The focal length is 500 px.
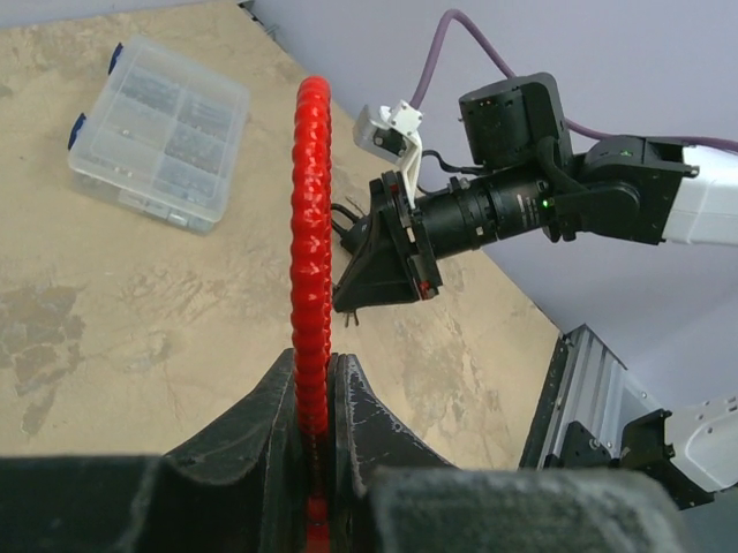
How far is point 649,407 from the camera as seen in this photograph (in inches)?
30.81

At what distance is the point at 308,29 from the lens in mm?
767

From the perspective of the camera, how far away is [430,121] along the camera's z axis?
0.75 m

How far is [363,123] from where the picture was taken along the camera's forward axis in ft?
1.23

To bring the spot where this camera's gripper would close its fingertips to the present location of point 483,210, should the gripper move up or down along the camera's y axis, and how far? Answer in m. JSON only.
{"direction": "up", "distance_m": 0.078}

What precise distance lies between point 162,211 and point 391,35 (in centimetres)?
44.9

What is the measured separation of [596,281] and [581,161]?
41.9 cm

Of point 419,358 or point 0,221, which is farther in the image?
point 419,358

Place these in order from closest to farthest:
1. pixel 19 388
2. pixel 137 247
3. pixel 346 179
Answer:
pixel 19 388 → pixel 137 247 → pixel 346 179

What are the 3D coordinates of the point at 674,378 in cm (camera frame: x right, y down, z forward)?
(46.5, 15.6, 77.4)

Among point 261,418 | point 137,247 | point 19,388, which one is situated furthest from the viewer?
point 137,247

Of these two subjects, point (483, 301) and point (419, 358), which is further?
point (483, 301)

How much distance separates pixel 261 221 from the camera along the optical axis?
1.749 feet

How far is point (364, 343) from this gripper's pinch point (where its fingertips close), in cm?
38.3

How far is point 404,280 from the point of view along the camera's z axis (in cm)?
43.5

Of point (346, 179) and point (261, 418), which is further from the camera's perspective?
point (346, 179)

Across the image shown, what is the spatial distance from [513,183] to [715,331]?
511mm

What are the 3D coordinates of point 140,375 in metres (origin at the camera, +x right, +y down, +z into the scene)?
(-0.178, 0.077, 0.378)

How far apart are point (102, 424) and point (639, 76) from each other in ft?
2.19

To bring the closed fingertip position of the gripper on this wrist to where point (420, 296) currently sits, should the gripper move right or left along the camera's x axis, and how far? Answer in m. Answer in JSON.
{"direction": "right", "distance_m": 0.058}

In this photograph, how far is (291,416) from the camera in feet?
0.30

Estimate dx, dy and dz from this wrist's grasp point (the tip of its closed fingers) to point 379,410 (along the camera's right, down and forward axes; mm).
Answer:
(16, 0, -53)

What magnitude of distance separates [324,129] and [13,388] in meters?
0.35

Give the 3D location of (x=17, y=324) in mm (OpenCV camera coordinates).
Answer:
(-255, 35, 347)

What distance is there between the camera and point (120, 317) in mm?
392

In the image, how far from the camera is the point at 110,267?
0.41m

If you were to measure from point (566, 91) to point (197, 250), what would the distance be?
49.9 cm
